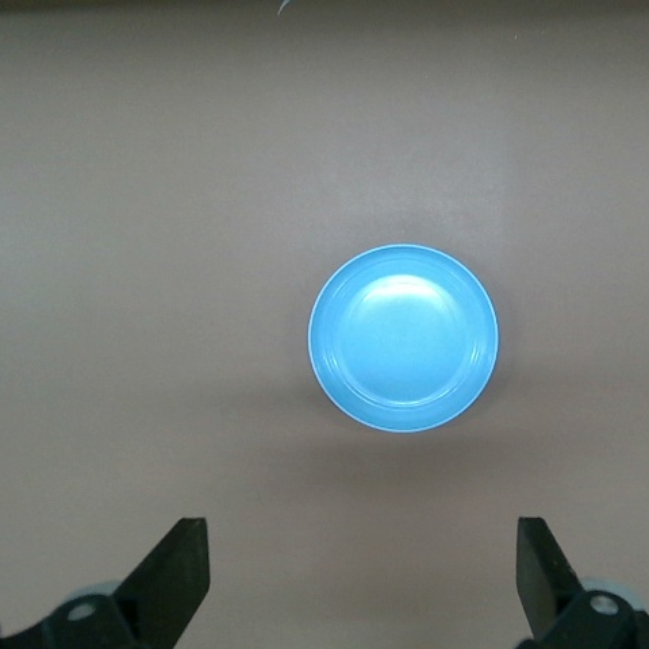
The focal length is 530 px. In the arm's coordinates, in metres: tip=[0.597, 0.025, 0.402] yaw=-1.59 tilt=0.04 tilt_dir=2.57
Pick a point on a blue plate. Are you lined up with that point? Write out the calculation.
Blue plate: at (404, 338)
Spot straight below the gripper: (395, 343)
Offset right in the picture ≈ 0.010 m
Offset up in the picture ≈ 0.005 m
Picture right, in the arm's axes = (cos(yaw), sin(yaw)) = (cos(-1.59), sin(-1.59)) = (-0.019, -1.000)
Picture up, in the arm's axes = (-sin(yaw), cos(yaw)) = (1.000, -0.019)
Move = offset right × picture right + offset up × picture up = 0.010 × (-0.019, -1.000) + 0.005 × (1.000, -0.019) = (0.005, -0.010) m
New position = tip + move = (0.597, 0.025) + (0.005, -0.010) = (0.602, 0.015) m
Length of the move = √(0.005² + (-0.010)²) = 0.011 m
Lined up (within 0.02 m)? 0.011 < 0.02, so yes
